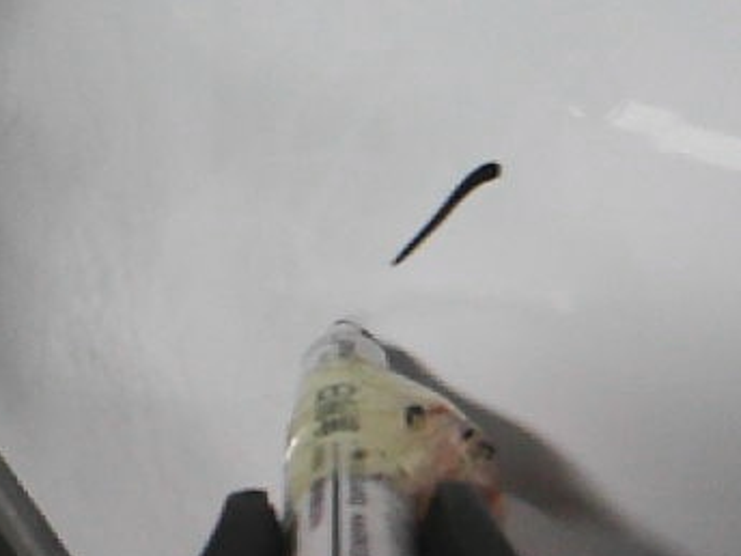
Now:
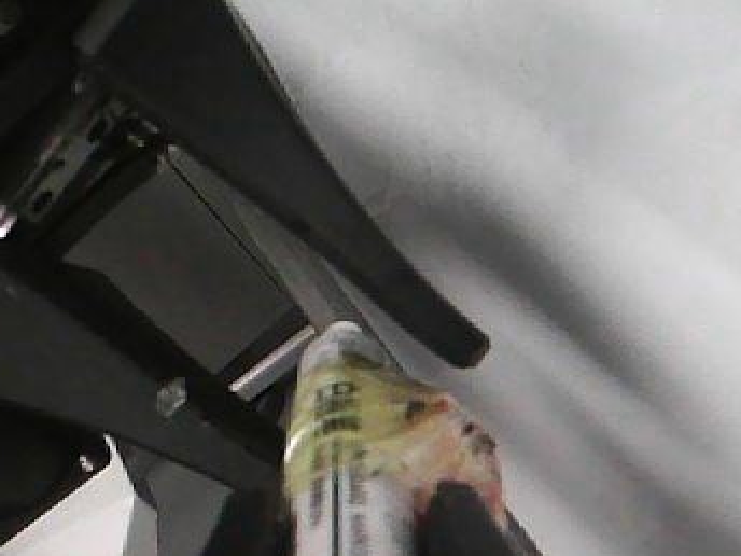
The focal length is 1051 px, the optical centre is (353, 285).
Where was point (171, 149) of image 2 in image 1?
moved
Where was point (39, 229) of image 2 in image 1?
moved
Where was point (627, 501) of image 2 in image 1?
out of view
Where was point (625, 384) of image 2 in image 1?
out of view
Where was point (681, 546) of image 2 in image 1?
out of view
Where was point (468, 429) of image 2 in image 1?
moved
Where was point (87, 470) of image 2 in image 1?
out of view
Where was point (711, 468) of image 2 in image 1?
out of view
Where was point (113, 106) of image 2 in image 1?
out of view
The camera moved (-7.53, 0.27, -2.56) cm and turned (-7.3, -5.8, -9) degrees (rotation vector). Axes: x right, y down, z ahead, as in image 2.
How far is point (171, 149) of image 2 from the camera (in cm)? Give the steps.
In image 1: it moved, so can't triangulate
Estimated depth ~ 18.9 cm
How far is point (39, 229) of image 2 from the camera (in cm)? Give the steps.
In image 1: it moved, so can't triangulate
Estimated depth ~ 19.7 cm
